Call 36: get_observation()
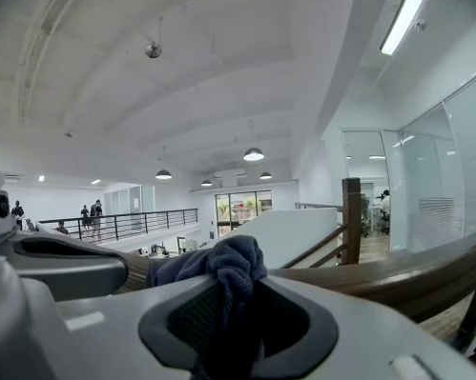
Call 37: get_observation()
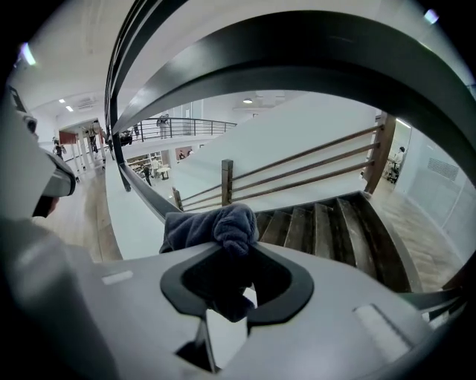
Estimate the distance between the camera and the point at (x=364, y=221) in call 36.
2.84 m.

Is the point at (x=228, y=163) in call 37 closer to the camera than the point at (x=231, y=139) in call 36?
Yes.

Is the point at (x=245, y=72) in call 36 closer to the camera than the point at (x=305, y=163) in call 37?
No.

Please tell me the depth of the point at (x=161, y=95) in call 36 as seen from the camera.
2.78 m.

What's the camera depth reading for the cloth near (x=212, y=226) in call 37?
0.11 m.

